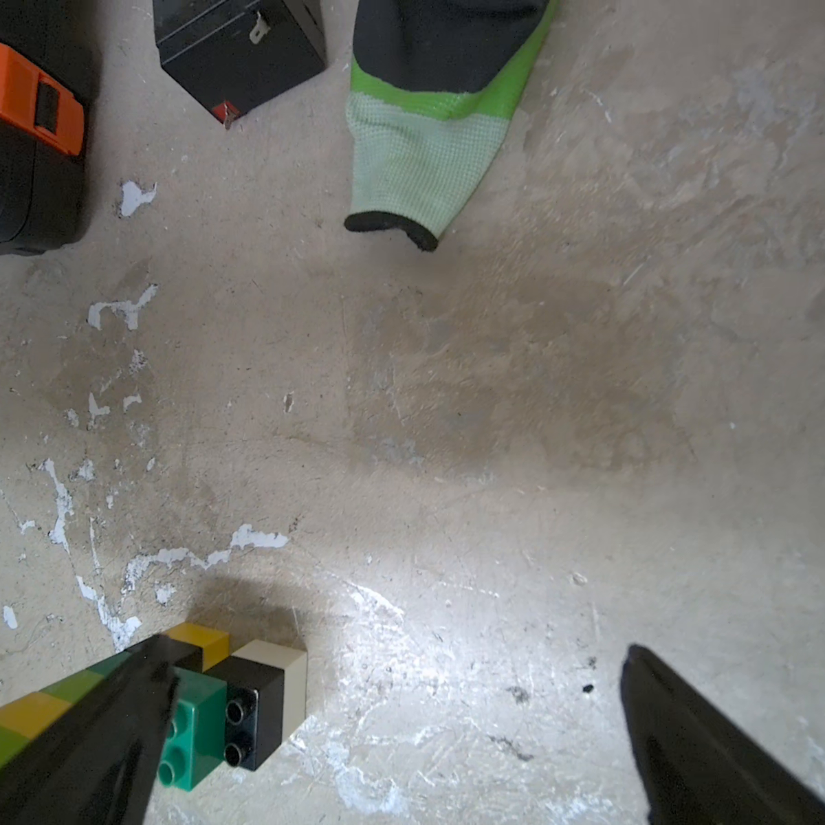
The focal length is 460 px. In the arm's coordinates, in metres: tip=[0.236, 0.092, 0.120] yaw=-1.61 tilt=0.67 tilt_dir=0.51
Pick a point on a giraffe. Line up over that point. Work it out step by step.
Giraffe: at (222, 703)
Spot straight below the gripper: (489, 562)
Gap right in the image ≈ -0.103 m
Gap up in the image ≈ -0.055 m
Image right, in the arm's axes = (cos(yaw), sin(yaw)) = (cos(-1.61), sin(-1.61)) = (-0.039, -0.999)
Image up, in the arm's axes = (-sin(yaw), cos(yaw)) = (0.999, -0.039)
Move = gap right × image right + gap up × image up = -0.103 × (-0.039, -0.999) + (-0.055) × (0.999, -0.039) = (-0.051, 0.105) m
Target = tip + move = (0.236, 0.092) + (-0.051, 0.105) = (0.185, 0.197) m
Length of the move = √((-0.051)² + 0.105²) = 0.117 m
Lined up before the move (within 0.02 m)? 0.117 ≥ 0.02, so no
